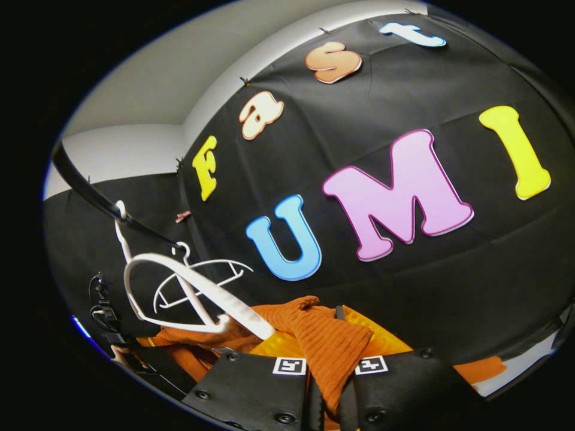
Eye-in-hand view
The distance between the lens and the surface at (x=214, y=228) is 93.6 centimeters.
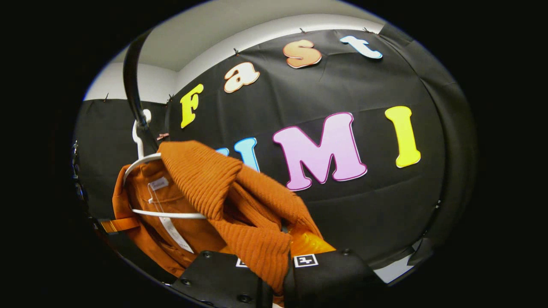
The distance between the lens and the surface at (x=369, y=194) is 43.5 centimeters.
